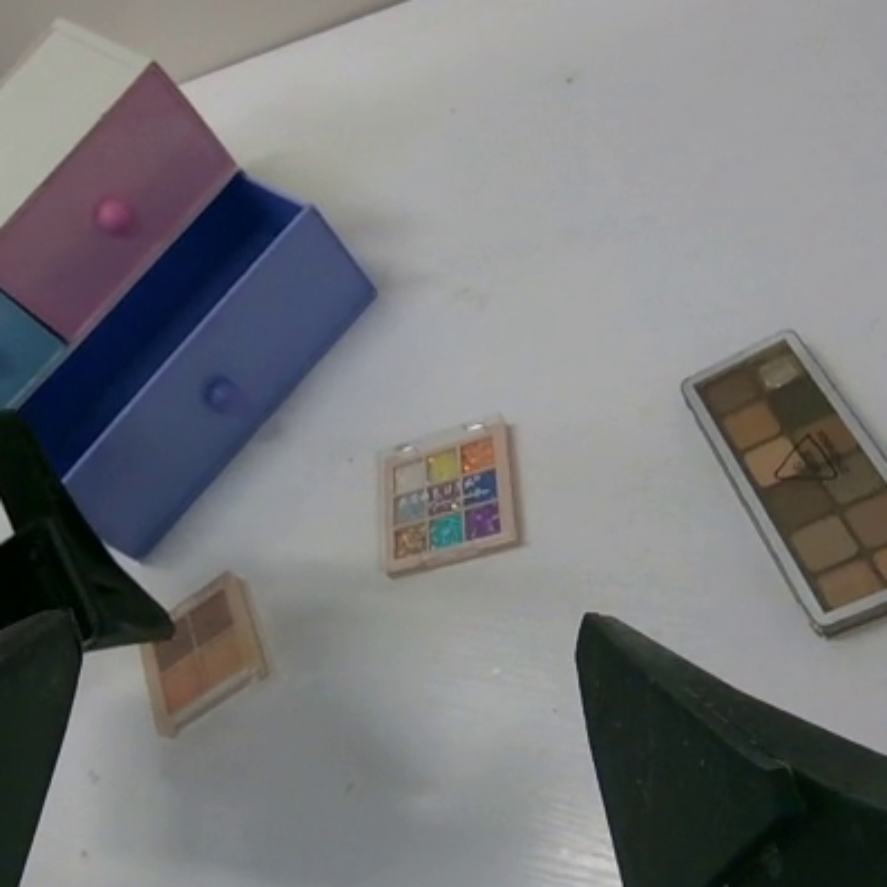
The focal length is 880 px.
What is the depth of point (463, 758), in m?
0.372
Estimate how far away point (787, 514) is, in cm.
34.3
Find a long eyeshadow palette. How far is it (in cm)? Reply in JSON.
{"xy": [861, 552], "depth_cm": 32.2}
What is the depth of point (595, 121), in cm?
51.5
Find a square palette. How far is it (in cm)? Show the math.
Pixel: (450, 490)
Endpoints: (383, 510), (512, 481)
Size in the image = √((512 - 383)² + (510 - 481)²) = 132 px
Actual size ≈ 6.9 cm
Depth = focal length × actual size / size in the image = 880 × 6.9 / 132 = 46.0 cm
